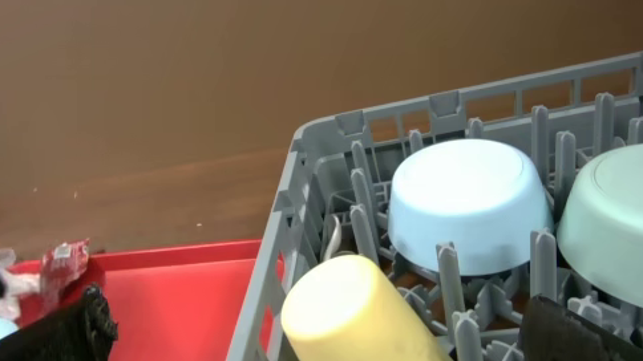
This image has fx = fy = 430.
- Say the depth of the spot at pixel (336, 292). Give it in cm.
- In camera coordinates, the spot at pixel (336, 292) has a depth of 22cm.
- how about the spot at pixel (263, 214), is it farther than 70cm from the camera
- No.
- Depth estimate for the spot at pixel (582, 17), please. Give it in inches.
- In camera coordinates, the spot at pixel (582, 17) has a depth of 20in.
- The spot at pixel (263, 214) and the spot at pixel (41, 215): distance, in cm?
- In the real scene, the spot at pixel (263, 214) and the spot at pixel (41, 215) are separated by 42cm, point to point.
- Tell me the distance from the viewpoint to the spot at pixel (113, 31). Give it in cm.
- Looking through the camera, the spot at pixel (113, 31) is about 62cm away.
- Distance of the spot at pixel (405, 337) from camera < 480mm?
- Yes.
